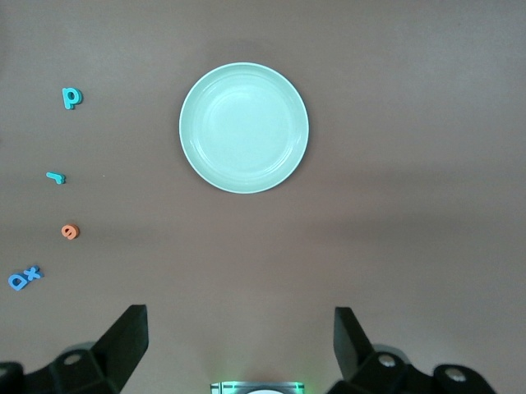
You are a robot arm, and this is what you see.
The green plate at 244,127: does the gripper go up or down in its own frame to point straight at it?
up

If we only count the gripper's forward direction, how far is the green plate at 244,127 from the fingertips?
36.1 cm

